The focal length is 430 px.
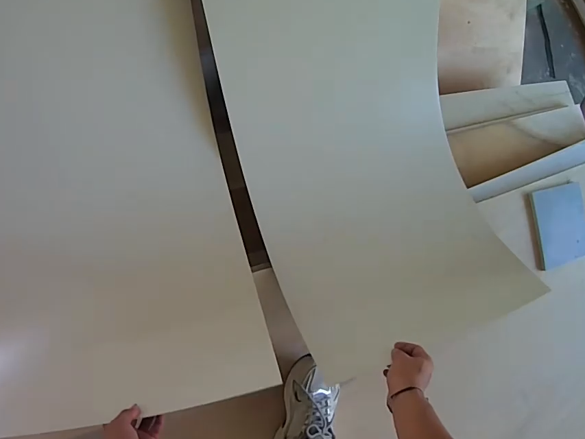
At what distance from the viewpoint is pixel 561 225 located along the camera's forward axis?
3.188 feet

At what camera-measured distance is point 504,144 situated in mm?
1087

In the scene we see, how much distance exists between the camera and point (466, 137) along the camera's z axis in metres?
1.088

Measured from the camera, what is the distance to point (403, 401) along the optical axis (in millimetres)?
531

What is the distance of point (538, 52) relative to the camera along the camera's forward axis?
5.254ft

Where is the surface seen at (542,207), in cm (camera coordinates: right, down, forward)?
(65.4, -2.2, 96.2)

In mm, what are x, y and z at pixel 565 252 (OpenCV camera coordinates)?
(738, 94, 963)

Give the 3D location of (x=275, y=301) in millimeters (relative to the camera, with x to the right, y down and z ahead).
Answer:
(-30, 153, 784)

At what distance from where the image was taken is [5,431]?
21.23 inches

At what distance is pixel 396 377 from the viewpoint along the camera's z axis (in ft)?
1.903

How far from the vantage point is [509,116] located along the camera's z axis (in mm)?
1177

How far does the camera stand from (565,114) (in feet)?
3.887
